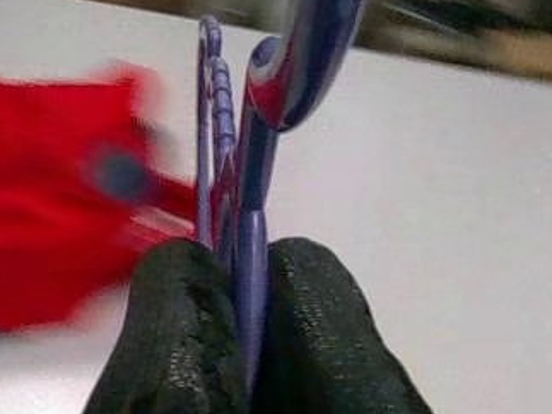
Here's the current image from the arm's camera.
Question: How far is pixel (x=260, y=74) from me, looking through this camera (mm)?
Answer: 66 millimetres.

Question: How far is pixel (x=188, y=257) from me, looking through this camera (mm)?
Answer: 78 millimetres.

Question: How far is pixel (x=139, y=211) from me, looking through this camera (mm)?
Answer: 318 millimetres.

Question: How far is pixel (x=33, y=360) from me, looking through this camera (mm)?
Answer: 251 millimetres.

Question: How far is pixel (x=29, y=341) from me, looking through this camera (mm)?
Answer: 259 millimetres.

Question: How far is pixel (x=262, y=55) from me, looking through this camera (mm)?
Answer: 72 millimetres.

